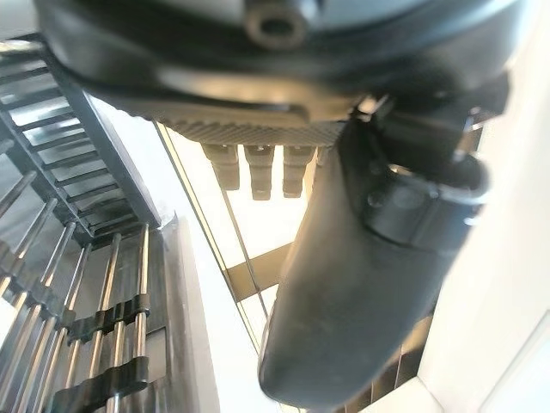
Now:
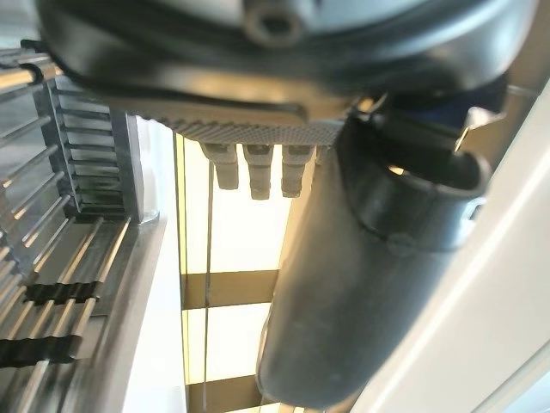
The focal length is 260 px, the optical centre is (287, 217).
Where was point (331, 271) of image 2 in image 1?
on the gripper
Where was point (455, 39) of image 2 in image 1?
on the gripper
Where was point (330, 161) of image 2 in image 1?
on the gripper
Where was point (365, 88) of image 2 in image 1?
on the gripper
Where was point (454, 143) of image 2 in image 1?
on the gripper
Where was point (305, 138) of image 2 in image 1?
moved
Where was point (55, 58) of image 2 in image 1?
on the gripper
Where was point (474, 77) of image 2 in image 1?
on the gripper
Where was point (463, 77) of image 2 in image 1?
on the gripper
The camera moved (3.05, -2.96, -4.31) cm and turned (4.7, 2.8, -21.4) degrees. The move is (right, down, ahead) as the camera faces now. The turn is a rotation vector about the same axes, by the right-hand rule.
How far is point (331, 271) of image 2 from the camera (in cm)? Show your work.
Match in image 1: it moves with the camera, so can't triangulate
Estimated depth ≈ 6.0 cm
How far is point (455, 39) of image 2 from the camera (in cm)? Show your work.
Match in image 1: it moves with the camera, so can't triangulate
Estimated depth ≈ 4.2 cm
